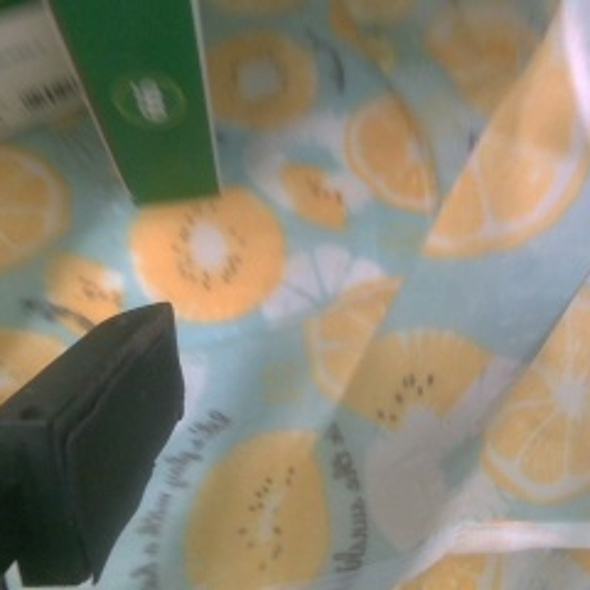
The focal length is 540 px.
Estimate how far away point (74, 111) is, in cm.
15.5
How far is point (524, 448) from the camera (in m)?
0.15
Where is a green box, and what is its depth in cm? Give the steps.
Position in the image: (131, 40)
Opposite edges: (89, 103), (204, 88)
Size in pixels = sqrt((204 - 89)^2 + (103 - 88)^2) = 116 px
Physical size ≈ 2.7 cm
Distance from the camera = focal length * physical size / size in pixels = 540 * 2.7 / 116 = 12.6 cm
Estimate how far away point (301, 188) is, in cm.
17.6
